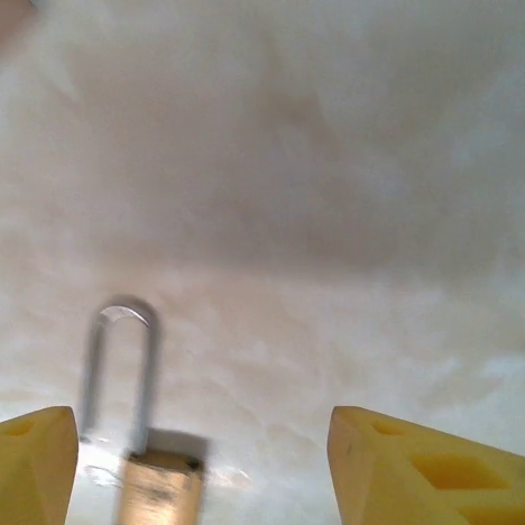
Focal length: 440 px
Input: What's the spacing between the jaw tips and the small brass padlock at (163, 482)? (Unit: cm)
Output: 7.6 centimeters.
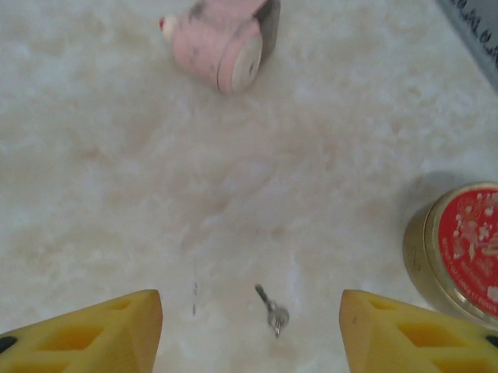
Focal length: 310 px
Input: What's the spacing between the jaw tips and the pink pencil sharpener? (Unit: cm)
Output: 21.1 centimeters.
